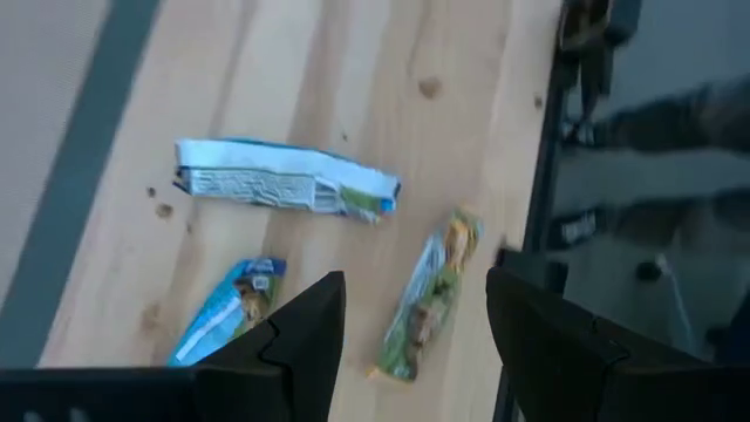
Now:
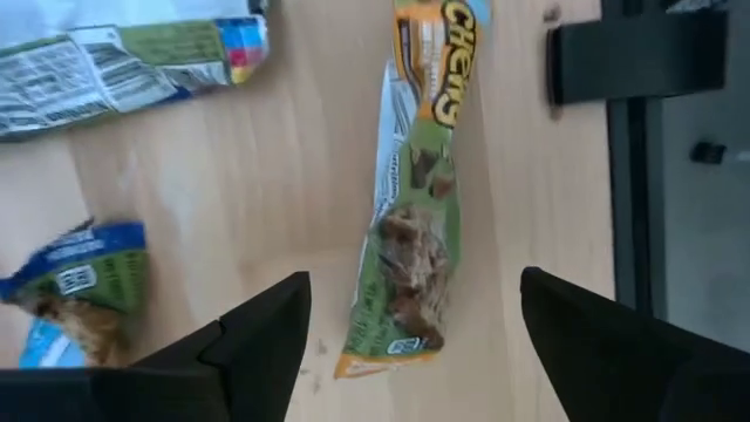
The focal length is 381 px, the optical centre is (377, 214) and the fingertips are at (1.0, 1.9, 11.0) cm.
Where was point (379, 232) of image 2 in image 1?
[409, 309]
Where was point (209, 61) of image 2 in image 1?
[370, 210]
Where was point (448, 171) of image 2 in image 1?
[453, 293]
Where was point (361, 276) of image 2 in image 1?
[395, 326]
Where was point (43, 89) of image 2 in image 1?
[290, 192]
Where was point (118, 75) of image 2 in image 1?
[322, 197]
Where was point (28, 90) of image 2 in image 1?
[284, 190]
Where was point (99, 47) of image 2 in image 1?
[323, 185]
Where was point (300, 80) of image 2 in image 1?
[393, 227]
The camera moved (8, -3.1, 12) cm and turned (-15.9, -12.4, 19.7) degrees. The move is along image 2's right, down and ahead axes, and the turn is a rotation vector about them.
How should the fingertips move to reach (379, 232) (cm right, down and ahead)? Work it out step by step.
Match in image 1: (409, 309)
Lens distortion: small
With the camera's turn undone = (409, 309) rotated by (15.9, 12.4, -19.7) degrees = (505, 174)
Shift in x = 505 − 379 = 126 px
Pixels from centre = 505 − 377 = 128 px
Depth = (focal length × move right − pixels from centre × move ahead) / shift = (381 × 8 − 128 × 12) / 126 = (3048 − 1536) / 126 = 1512 / 126 = 12.0 cm
Right of the camera = (x − centre x) × depth / focal length = (379 − 377) × 12.0 / 381 = 0.1 cm
Down from the camera = (y − centre y) × depth / focal length = (232 − 214) × 12.0 / 381 = 0.6 cm
Offset = (right, down, depth) − fingertips = (0.1, 0.6, 12.0) − (1.0, 1.9, 11.0) = (-0.9, -1.3, 1.0) cm
Would the fingertips close on that exact spot? maybe
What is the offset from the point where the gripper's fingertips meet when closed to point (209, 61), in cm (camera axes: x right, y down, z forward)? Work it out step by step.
Match in image 1: (370, 210)
Lens distortion: small
With the camera's turn undone = (370, 210) rotated by (15.9, 12.4, -19.7) degrees = (434, 90)
Shift in x = 434 − 209 = 225 px
Pixels from centre = 434 − 377 = 57 px
Depth = (focal length × move right − pixels from centre × move ahead) / shift = (381 × 8 − 57 × 12) / 225 = (3048 − 684) / 225 = 2364 / 225 = 10.5 cm
Right of the camera = (x − centre x) × depth / focal length = (209 − 377) × 10.5 / 381 = -4.6 cm
Down from the camera = (y − centre y) × depth / focal length = (61 − 214) × 10.5 / 381 = -4.2 cm
Offset = (right, down, depth) − fingertips = (-4.6, -4.2, 10.5) − (1.0, 1.9, 11.0) = (-5.6, -6.1, -0.5) cm
Would the fingertips close on that exact spot? no
